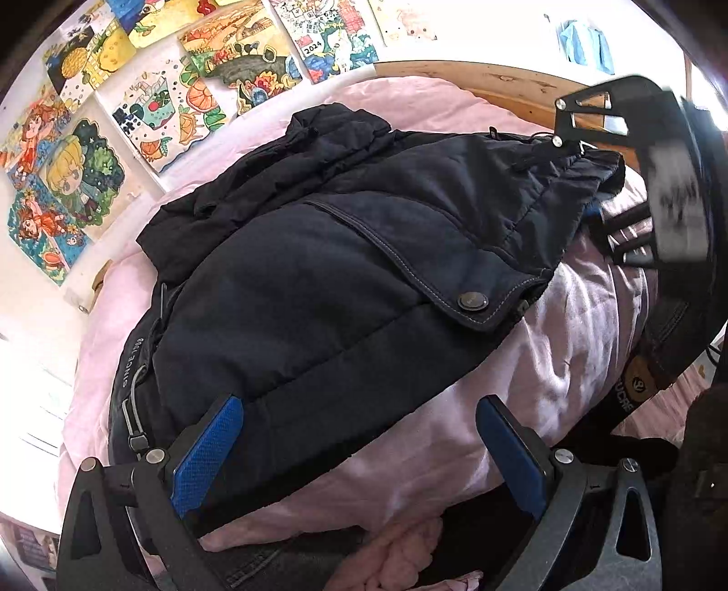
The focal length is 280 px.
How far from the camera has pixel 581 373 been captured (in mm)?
142

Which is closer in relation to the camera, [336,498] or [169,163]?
[336,498]

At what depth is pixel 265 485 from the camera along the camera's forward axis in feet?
0.306

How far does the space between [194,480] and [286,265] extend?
0.101m

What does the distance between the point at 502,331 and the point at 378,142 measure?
39.4cm

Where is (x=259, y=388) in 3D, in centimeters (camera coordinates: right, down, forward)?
(-4.1, 3.0, 10.9)

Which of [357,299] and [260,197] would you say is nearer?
[357,299]

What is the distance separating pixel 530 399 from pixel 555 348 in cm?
3.6

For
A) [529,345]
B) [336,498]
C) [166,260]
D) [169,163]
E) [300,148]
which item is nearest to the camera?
[336,498]

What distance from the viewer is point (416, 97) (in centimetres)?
43.2

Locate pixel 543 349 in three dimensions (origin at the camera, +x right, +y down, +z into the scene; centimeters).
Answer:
(11.1, 2.0, 14.2)

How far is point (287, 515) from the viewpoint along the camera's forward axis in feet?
0.391

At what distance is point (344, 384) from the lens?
0.359 feet

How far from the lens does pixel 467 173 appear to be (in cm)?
17.0

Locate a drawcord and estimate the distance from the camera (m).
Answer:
(132,409), 0.101 m

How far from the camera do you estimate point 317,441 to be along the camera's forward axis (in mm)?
98

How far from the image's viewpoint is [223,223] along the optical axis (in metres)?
0.338

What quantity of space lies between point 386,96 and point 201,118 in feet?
1.670
